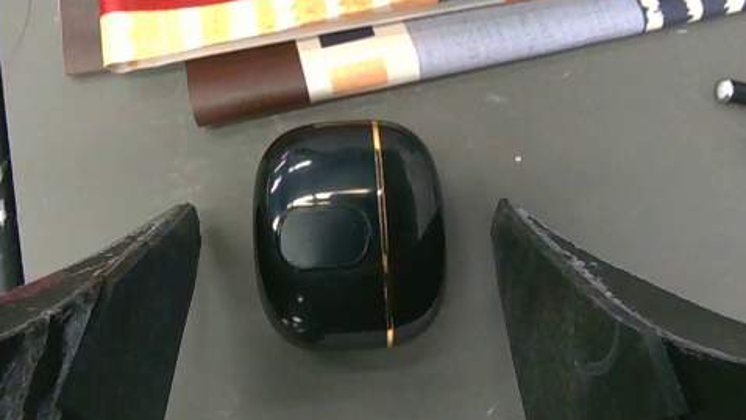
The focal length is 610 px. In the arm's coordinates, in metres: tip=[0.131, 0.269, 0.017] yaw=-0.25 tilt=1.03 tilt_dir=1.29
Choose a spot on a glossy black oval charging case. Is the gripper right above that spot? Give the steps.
Glossy black oval charging case: at (350, 233)
Where the gripper would land: (346, 223)
Offset right in the image ≈ 0.000 m
Offset up in the image ≈ -0.002 m
Image right, in the arm's axes = (cos(yaw), sin(yaw)) = (cos(-0.25), sin(-0.25)) = (0.969, -0.247)
Image up, in the arm's axes = (-sin(yaw), cos(yaw)) = (0.247, 0.969)
Move = offset right × image right + offset up × image up = 0.000 × (0.969, -0.247) + (-0.002) × (0.247, 0.969) = (0.000, -0.002) m
Goal = tip + move = (0.131, 0.269) + (0.000, -0.002) = (0.131, 0.267) m
Distance to move = √(0.000² + (-0.002)²) = 0.002 m
Lined up (within 0.02 m)? 0.002 < 0.02, so yes
